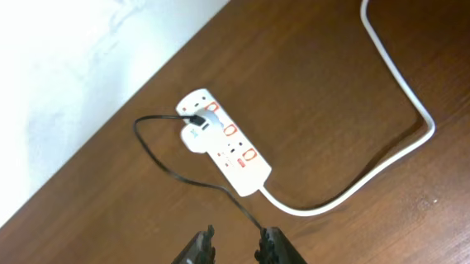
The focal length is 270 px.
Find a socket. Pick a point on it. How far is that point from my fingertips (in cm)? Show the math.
Where the fingertips would meet: at (237, 246), depth ≈ 9.5 cm
Socket: at (235, 156), depth ≈ 43.8 cm
Forward = object depth − fingertip depth = 43.8 − 9.5 = 34.3 cm
Right of the fingertips ≈ -0.3 cm
Down from the fingertips ≈ -2.1 cm
Straight-line distance = √(forward² + right² + down²) = √(34.3² + (-0.3)² + (-2.1)²) = 34.4 cm
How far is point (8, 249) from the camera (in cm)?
59.3
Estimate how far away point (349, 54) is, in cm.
43.4
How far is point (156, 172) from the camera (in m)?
0.508
